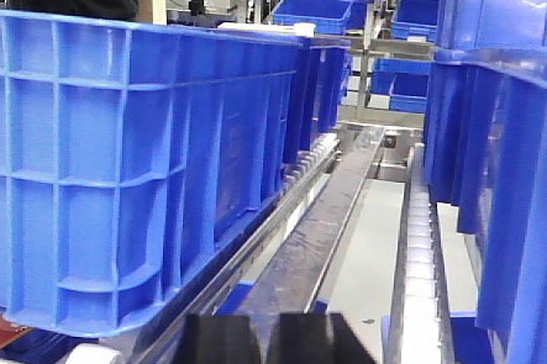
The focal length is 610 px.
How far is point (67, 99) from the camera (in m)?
0.293
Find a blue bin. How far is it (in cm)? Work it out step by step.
Pixel: (88, 159)
Edges: (75, 334), (104, 21)
Size in the image = √((104 - 75)² + (334 - 21)²) = 314 px
Physical size ≈ 16.1 cm
Depth = focal length · physical size / size in the image = 610 · 16.1 / 314 = 31.3 cm
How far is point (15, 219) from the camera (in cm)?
31.2
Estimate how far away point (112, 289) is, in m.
0.315
